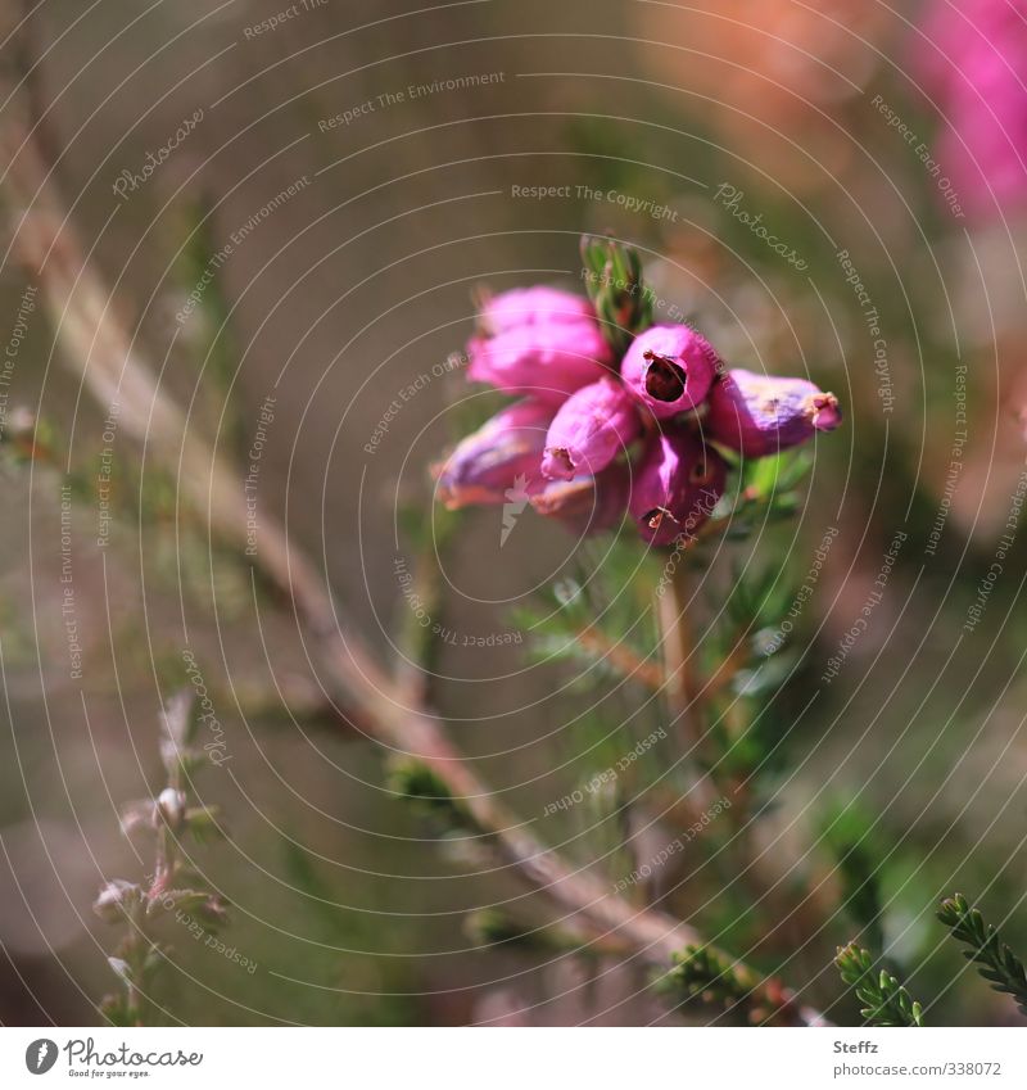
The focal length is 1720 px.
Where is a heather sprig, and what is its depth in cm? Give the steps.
Pixel: (164, 873)
Opposite edges: (129, 1025), (190, 693)
Apparent size = √((190 - 129)² + (1025 - 693)²) = 338 px
True size ≈ 1.9 cm
Distance = focal length · true size / apparent size = 1720 · 1.9 / 338 = 9.7 cm
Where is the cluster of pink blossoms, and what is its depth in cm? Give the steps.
Pixel: (614, 419)
Opposite edges: (467, 372), (833, 426)
Apparent size = √((833 - 467)² + (426 - 372)²) = 370 px
True size ≈ 1.7 cm
Distance = focal length · true size / apparent size = 1720 · 1.7 / 370 = 7.9 cm
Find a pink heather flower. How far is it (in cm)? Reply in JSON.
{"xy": [541, 358], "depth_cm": 8.1}
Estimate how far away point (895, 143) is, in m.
0.12
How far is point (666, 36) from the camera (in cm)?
13.0
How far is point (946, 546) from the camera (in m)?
0.11
